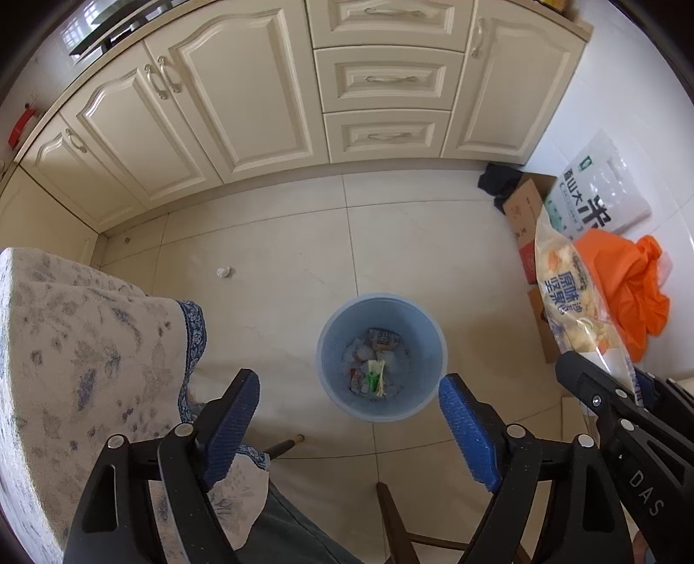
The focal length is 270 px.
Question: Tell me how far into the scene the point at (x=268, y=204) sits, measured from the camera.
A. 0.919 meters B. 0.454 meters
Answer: A

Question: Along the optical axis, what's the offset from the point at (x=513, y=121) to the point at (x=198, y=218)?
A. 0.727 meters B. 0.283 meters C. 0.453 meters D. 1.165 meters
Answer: B

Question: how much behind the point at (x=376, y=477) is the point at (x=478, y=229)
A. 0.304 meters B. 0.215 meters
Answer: B

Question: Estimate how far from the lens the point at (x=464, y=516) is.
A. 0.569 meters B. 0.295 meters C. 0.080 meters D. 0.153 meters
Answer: A

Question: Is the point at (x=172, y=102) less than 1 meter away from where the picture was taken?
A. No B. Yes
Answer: B

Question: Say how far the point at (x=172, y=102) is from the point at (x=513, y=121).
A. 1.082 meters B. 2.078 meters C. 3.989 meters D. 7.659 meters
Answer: A

